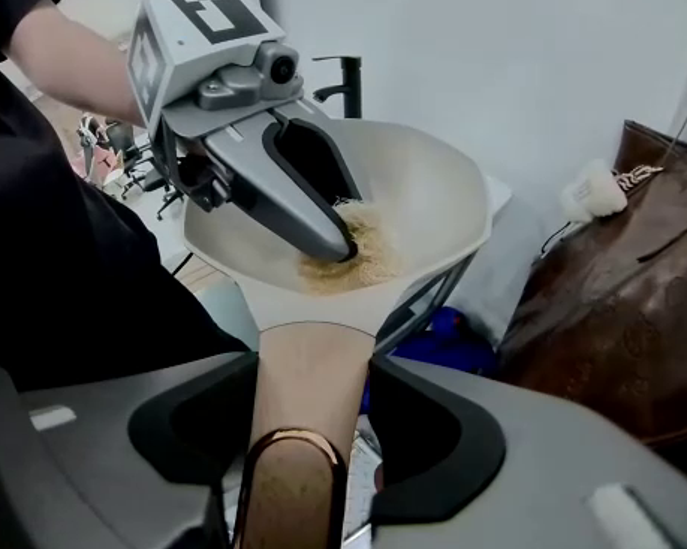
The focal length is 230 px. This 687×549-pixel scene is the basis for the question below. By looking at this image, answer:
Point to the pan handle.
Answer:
(286,513)

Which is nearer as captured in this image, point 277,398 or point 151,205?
point 277,398

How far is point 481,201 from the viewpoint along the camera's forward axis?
154 millimetres

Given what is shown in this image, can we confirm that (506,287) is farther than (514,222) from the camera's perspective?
Yes

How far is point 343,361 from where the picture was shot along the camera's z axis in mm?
95

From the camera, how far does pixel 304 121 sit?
0.127 m

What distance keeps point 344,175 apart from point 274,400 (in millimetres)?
128

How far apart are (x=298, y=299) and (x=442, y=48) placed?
479 mm

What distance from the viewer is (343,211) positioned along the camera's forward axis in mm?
123

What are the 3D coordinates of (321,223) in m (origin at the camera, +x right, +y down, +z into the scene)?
(-0.011, -0.026, 0.112)

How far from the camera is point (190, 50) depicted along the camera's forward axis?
55 mm

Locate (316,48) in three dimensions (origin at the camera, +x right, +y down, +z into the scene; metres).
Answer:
(-0.060, -0.639, 0.452)

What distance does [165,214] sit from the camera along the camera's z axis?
7.164 ft

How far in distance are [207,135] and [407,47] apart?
476 mm

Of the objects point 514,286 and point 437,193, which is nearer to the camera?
point 437,193

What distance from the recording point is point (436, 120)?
0.371 meters

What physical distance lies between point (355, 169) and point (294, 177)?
4.9 cm

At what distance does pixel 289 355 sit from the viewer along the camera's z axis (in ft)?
0.314
